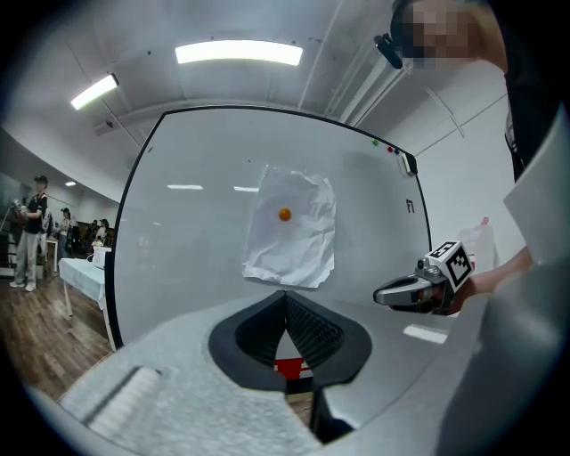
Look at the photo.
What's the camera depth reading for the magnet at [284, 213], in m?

0.336

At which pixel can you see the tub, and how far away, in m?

Not in the image.

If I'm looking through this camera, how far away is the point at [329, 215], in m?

0.341

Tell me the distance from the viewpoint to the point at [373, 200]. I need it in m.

0.402

